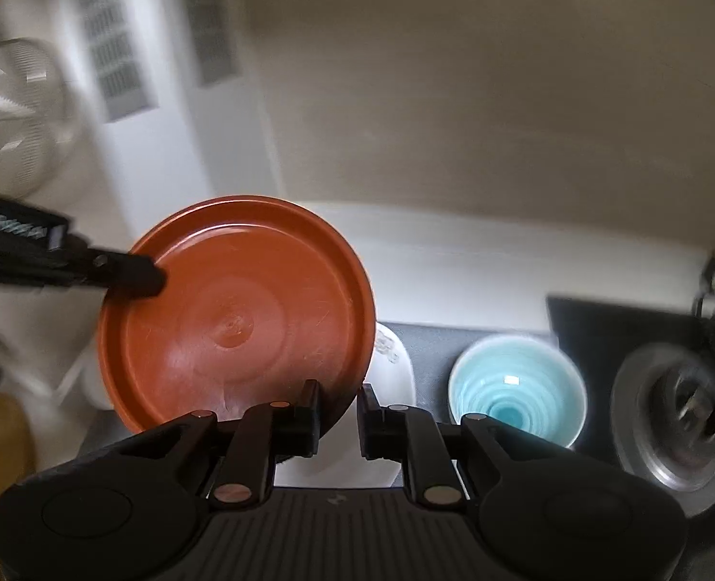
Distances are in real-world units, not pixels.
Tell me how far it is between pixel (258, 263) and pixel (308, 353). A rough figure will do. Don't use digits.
Five centimetres.
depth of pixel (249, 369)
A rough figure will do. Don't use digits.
Fifteen centimetres.
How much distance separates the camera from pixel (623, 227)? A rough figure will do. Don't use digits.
Thirty-nine centimetres.
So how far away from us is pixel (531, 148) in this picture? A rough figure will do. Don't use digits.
Thirty-seven centimetres.
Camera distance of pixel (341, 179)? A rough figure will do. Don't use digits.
Forty-six centimetres.
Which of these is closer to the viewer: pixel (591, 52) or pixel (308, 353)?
Pixel (308, 353).
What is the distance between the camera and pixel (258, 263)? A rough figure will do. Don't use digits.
Seventeen centimetres.
